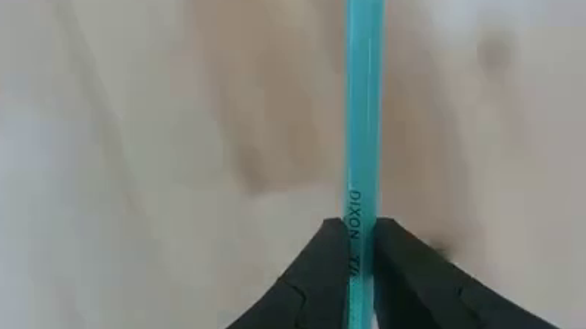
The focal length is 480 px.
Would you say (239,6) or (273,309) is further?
(239,6)

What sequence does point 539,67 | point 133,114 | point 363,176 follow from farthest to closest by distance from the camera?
point 133,114, point 539,67, point 363,176

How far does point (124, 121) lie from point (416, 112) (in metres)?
0.111

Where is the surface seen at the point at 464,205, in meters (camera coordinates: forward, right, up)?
(0.176, 0.064, -0.015)

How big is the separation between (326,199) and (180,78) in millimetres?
71

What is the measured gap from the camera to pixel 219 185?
0.187m

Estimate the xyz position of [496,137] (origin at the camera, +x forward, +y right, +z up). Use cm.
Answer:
(16.9, 7.4, 1.0)

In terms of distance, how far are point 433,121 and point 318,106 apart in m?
0.042

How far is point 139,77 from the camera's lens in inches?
7.18

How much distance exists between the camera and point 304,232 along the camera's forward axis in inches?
7.35

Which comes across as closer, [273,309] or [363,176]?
[273,309]

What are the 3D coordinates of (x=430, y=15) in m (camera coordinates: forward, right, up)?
(0.164, 0.048, 0.052)

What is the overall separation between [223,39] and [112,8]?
4.3 cm

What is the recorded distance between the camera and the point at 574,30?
0.158 meters

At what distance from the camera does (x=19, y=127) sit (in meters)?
0.193

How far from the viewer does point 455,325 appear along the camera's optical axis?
0.197 ft

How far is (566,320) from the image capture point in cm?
17.9

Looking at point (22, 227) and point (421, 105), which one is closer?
point (421, 105)

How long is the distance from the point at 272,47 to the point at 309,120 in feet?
0.097

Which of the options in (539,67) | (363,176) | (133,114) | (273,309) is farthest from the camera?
(133,114)

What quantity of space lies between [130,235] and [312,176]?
7.8 centimetres

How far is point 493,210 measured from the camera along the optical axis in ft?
0.574

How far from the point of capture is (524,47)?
0.162 meters
